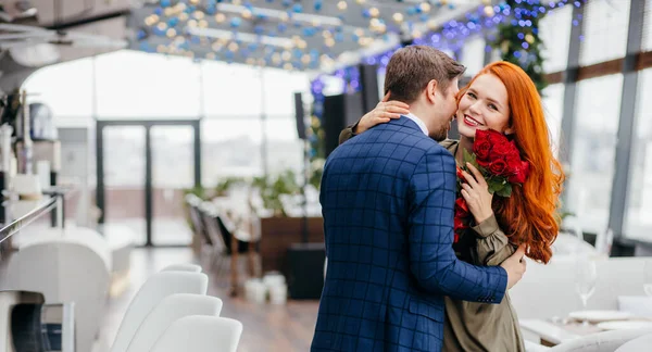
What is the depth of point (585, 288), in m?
3.531
